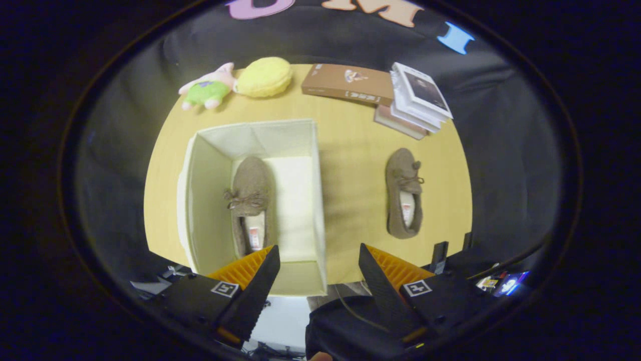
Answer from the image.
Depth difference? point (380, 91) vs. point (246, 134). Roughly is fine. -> 127 millimeters
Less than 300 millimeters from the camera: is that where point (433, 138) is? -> no
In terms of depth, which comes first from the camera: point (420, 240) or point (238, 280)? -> point (238, 280)
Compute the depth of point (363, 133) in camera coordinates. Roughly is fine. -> 413 millimeters
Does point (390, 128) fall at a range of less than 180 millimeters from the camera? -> no
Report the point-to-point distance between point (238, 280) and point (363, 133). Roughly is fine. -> 440 millimeters
